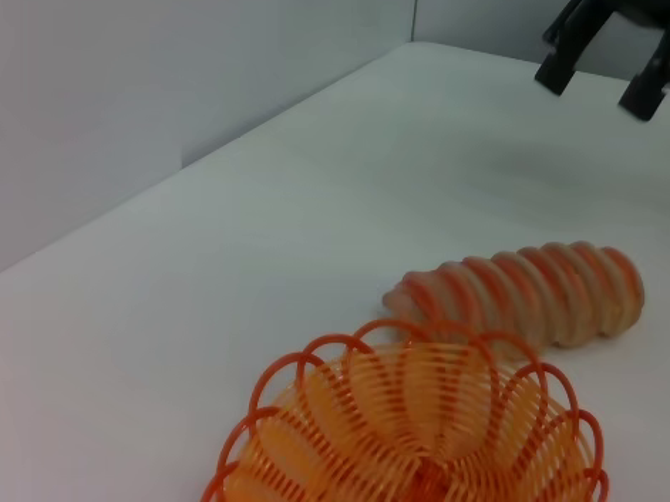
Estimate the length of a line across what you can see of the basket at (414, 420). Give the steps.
Physical size ≈ 13.0 cm
Edge pixels: (249, 410), (583, 410)
Size in the image = 583 - 249 = 334 px
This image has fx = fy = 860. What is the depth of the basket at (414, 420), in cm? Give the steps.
Distance from the camera = focal length · physical size / size in the image = 860 · 13.0 / 334 = 33.5 cm
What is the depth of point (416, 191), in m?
0.601
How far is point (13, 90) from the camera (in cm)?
46.0
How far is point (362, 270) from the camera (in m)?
0.507
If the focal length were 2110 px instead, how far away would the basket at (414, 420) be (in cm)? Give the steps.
Distance from the camera = focal length · physical size / size in the image = 2110 · 13.0 / 334 = 82.1 cm
